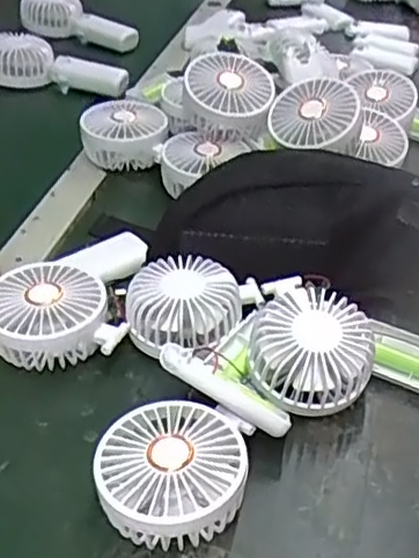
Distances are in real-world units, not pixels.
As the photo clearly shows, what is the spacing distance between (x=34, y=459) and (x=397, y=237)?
324 millimetres

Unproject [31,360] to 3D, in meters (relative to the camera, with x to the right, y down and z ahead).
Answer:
(-0.126, 0.059, 0.498)

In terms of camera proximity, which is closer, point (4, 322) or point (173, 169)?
point (4, 322)

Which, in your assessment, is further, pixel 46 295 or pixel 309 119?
pixel 309 119

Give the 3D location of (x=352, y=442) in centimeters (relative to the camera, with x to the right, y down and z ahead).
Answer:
(9.7, 11.1, 45.6)

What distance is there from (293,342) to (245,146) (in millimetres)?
300

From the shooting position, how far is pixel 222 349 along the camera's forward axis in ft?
1.688

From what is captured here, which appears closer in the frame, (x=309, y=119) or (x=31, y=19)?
(x=309, y=119)

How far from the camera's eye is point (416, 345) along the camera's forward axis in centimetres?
49.7

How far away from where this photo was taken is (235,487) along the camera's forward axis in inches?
15.11

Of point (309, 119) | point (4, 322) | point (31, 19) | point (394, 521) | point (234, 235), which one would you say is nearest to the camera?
point (394, 521)

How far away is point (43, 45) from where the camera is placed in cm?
91.7

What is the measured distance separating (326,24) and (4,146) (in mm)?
515

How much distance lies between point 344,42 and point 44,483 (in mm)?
805

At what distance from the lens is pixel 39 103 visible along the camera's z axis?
91.6cm

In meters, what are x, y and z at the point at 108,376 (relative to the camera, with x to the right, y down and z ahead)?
(-0.074, 0.072, 0.509)

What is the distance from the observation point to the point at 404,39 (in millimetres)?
1014

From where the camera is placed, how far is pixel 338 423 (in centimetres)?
46.8

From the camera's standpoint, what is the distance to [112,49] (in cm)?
98.6

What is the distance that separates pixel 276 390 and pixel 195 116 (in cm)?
32.0

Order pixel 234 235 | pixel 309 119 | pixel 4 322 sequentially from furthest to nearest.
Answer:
pixel 309 119 > pixel 234 235 > pixel 4 322

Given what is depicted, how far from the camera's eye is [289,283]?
506 mm

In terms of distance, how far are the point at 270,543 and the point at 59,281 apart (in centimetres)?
25.3
